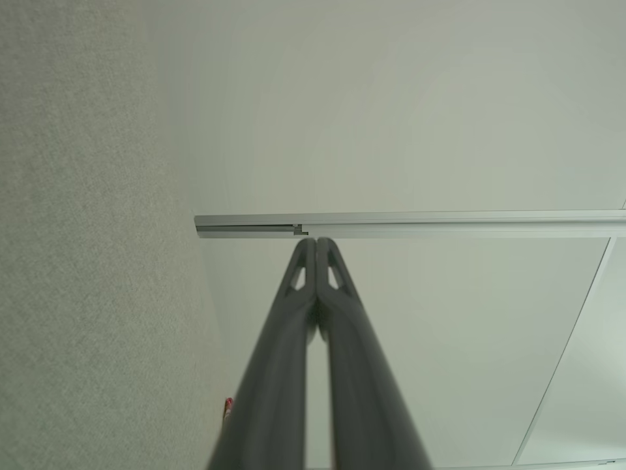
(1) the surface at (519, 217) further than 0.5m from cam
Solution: Yes.
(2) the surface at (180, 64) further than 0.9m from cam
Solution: No.
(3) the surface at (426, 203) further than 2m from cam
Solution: No.
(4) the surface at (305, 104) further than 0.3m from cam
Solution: Yes.
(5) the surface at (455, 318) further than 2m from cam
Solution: No.
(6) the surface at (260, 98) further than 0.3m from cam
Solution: Yes.
